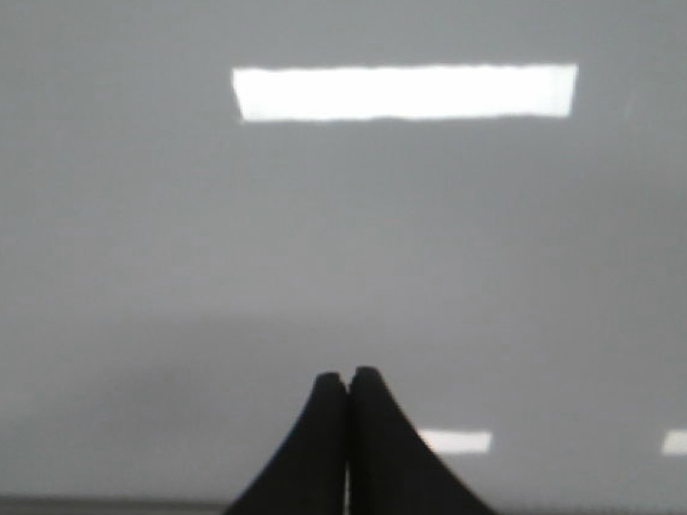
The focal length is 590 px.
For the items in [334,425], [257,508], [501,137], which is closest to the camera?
[257,508]

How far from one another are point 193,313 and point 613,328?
0.532 feet

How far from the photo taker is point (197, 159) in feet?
0.757

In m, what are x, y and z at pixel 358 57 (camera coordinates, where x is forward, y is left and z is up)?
(0.233, -0.006, 0.078)

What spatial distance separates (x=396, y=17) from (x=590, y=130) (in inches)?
3.46

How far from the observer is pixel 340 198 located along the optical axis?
9.07 inches

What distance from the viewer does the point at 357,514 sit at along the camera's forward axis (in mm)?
99

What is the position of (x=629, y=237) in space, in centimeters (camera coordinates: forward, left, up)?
(23.1, -11.1, 0.8)

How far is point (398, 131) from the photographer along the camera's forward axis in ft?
0.745

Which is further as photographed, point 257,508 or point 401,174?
point 401,174

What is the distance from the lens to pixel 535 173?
22.7 centimetres

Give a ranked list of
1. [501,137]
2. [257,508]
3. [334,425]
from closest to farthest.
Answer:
[257,508] → [334,425] → [501,137]

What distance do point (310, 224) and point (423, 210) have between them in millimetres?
44

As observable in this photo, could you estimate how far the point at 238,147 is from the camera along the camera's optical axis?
0.752 feet

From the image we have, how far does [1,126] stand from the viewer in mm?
230

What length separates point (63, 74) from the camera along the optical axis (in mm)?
232

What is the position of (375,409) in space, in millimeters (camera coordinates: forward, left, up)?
(97, -5, -25)

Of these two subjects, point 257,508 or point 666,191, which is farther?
point 666,191

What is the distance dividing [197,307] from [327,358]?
0.176 ft

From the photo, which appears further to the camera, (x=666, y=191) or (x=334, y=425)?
(x=666, y=191)

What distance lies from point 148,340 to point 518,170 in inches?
6.14

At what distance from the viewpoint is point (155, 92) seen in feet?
0.758

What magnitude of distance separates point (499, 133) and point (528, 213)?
0.108ft
